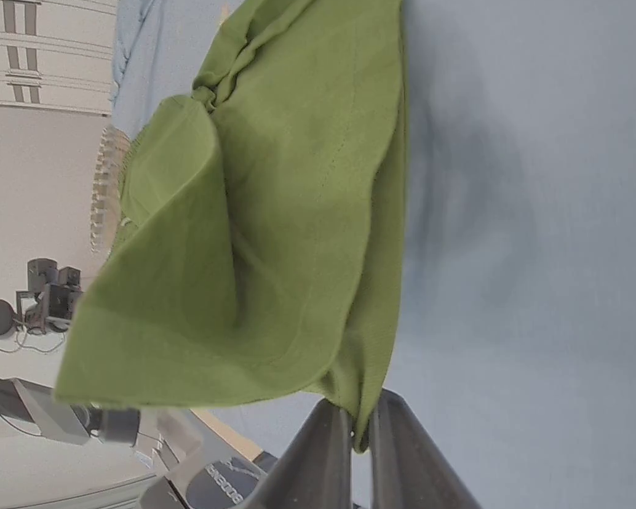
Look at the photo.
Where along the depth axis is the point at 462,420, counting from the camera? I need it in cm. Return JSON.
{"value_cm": 11.7}
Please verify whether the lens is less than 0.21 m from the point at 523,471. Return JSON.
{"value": true}
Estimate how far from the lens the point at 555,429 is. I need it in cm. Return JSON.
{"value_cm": 8.9}
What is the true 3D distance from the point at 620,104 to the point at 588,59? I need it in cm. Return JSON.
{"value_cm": 1.9}
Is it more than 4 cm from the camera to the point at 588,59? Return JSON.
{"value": true}
